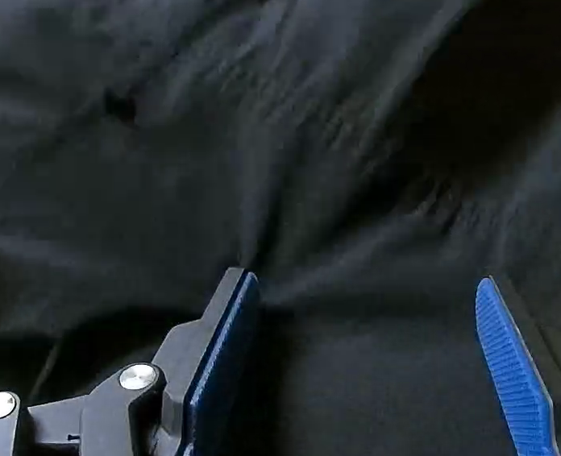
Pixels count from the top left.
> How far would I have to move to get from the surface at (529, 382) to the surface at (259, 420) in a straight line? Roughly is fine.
68 millimetres.
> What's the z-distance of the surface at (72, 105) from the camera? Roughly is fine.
172 millimetres.
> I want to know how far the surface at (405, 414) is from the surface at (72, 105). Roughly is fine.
152 millimetres.
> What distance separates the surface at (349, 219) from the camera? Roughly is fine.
151 millimetres.
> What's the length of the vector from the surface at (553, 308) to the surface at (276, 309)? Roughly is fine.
79 millimetres.
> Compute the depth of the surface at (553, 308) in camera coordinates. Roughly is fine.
126 millimetres.
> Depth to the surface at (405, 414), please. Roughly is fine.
115 millimetres.
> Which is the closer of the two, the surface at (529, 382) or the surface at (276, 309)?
The surface at (529, 382).
